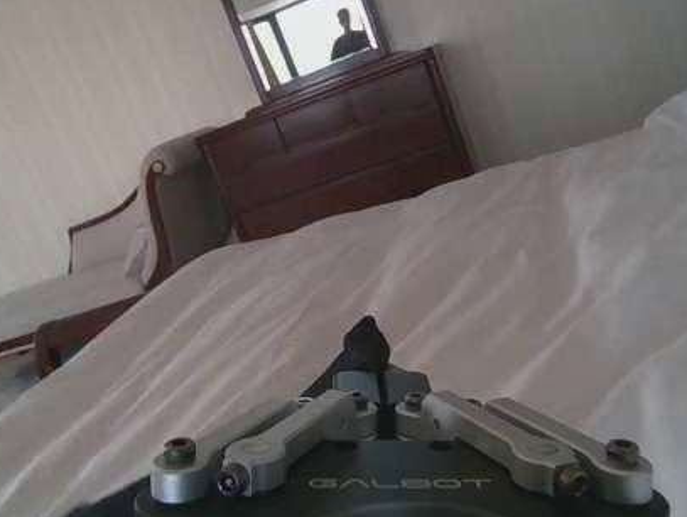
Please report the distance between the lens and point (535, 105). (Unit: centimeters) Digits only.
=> 316.3
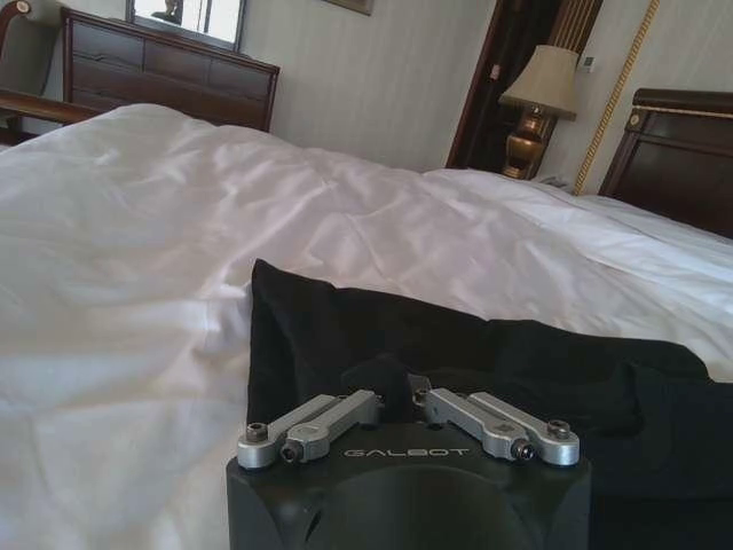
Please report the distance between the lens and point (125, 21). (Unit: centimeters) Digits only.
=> 251.4
